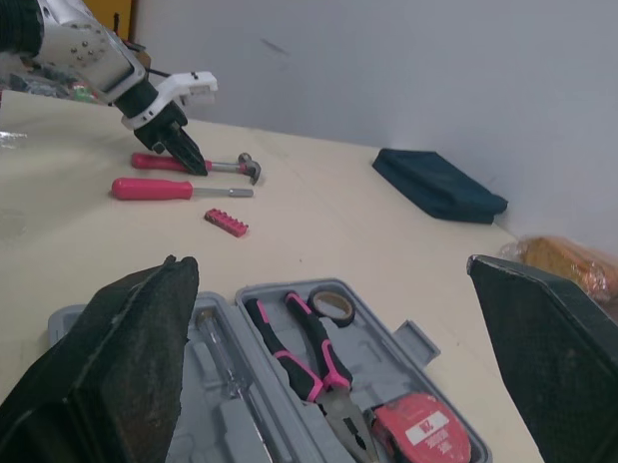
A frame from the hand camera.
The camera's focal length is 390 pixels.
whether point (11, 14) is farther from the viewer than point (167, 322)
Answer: yes
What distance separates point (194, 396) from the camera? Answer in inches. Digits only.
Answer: 9.9
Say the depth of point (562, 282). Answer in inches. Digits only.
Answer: 2.8
